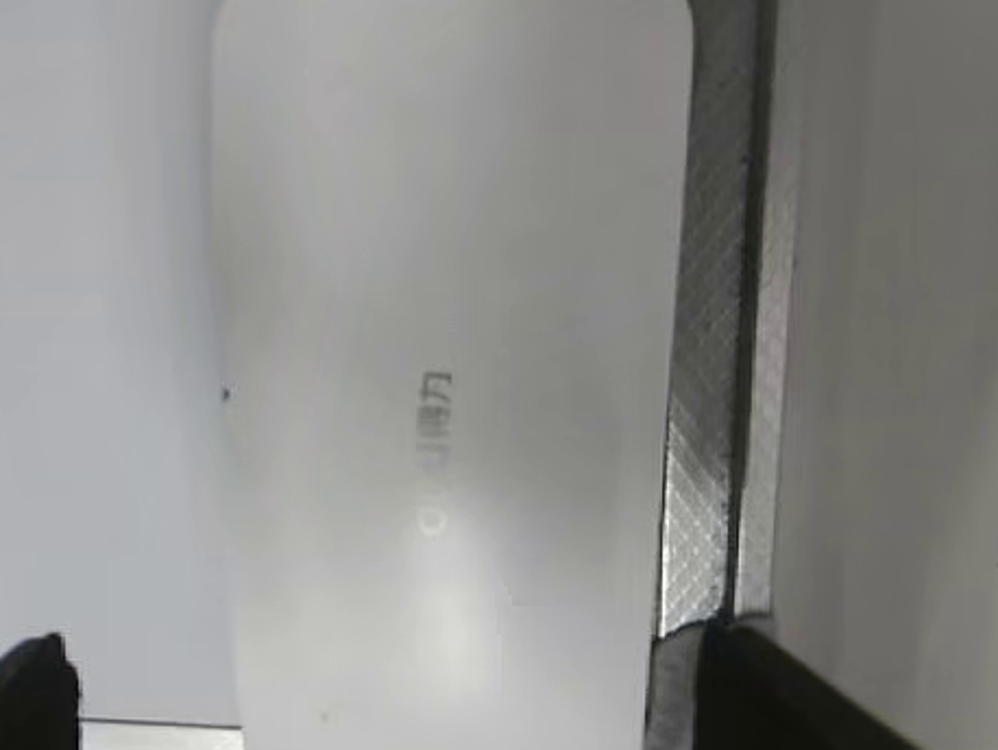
Which way and how far, horizontally and vertically, to line the fingers up with the smooth rounded eraser at column 443, row 408, in metres? 0.010 meters to the right; 0.020 meters up.
Tell me whether the jaws would still fall short of the smooth rounded eraser at column 443, row 408 once pushed 0.051 meters along their axis. True or false? False.
